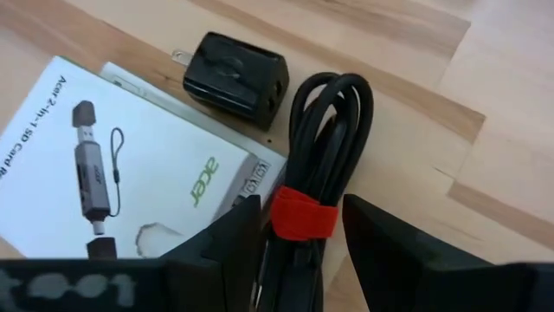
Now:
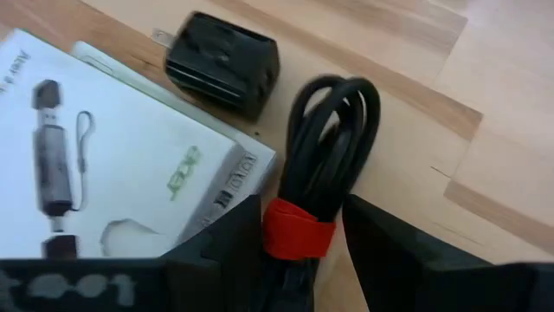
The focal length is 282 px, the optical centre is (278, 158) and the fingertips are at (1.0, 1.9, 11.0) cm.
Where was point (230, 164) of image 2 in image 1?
[245, 172]
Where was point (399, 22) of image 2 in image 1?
[400, 27]
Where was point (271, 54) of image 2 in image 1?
[279, 67]
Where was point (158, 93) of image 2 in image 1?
[179, 108]
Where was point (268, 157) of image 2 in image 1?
[280, 163]
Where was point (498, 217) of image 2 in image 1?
[501, 216]
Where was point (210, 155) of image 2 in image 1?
[227, 164]
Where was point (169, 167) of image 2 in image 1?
[191, 177]
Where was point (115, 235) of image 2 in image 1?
[146, 237]
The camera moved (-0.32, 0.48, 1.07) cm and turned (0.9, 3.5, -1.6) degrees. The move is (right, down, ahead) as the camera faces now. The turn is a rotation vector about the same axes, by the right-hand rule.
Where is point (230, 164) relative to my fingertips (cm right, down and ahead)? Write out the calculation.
Same point in image 1: (245, 172)
Lens distortion: small, but the shift is too small to rely on once the turn is undone
Depth by eye: about 10.8 cm
Right of the camera = (x - centre x) * depth / focal length = (230 - 278) * 10.8 / 282 = -1.8 cm
Down from the camera = (y - centre y) * depth / focal length = (164 - 158) * 10.8 / 282 = 0.2 cm
Offset = (right, down, depth) - fingertips = (-1.8, 0.2, 10.8) - (1.0, 1.9, 11.0) = (-2.8, -1.7, -0.2) cm
If I closed now, would that point be between the fingertips? maybe
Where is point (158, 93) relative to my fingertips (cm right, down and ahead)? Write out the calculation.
Same point in image 1: (179, 108)
Lens distortion: small
With the camera's turn undone = (179, 108) rotated by (-0.9, -3.5, 1.6) degrees = (161, 108)
Parallax in y = 108 - 93 = 15 px
Pixels from centre = 108 - 158 = -50 px
Depth = (focal length * move down - pixels from centre * move ahead) / parallax = (282 * 0.48 - (-50) * 1.07) / 15 = (135.36 - (-53.5)) / 15 = 188.86 / 15 = 12.6 cm
Right of the camera = (x - centre x) * depth / focal length = (158 - 278) * 12.6 / 282 = -5.4 cm
Down from the camera = (y - centre y) * depth / focal length = (93 - 158) * 12.6 / 282 = -2.9 cm
Offset = (right, down, depth) - fingertips = (-5.4, -2.9, 12.6) - (1.0, 1.9, 11.0) = (-6.4, -4.8, 1.6) cm
If I closed now, would that point be between the fingertips? no
